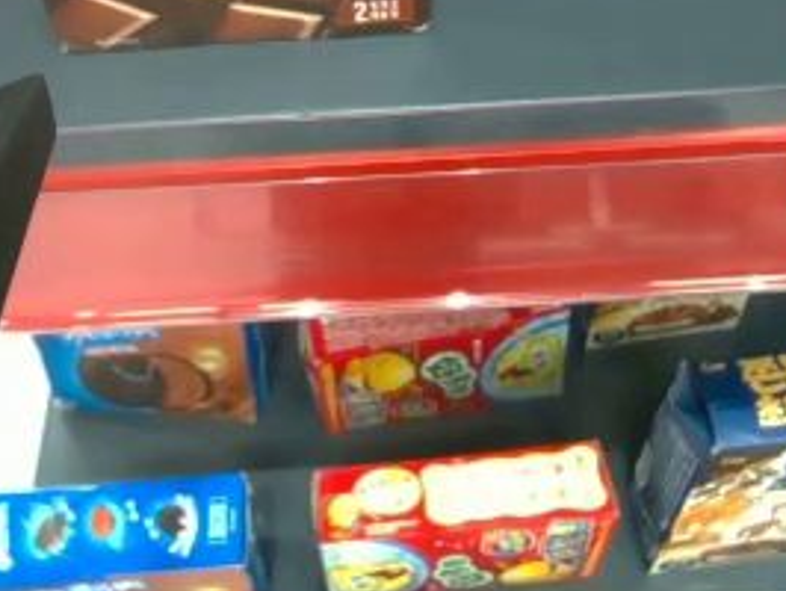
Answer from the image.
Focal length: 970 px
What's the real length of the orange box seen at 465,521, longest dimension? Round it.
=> around 14 cm
